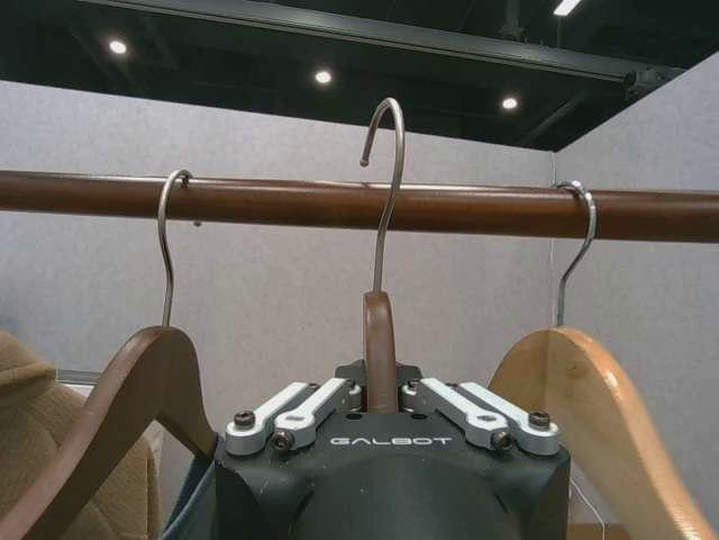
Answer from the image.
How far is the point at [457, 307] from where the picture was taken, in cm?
Maybe 182.1 centimeters.
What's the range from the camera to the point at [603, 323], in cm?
Maybe 152.3 centimeters.
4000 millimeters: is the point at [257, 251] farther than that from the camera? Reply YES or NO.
NO
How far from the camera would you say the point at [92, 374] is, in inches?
Approximately 63.7 inches.
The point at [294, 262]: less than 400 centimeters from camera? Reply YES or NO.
YES
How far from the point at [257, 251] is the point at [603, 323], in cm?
I'd say 130.3 centimeters.
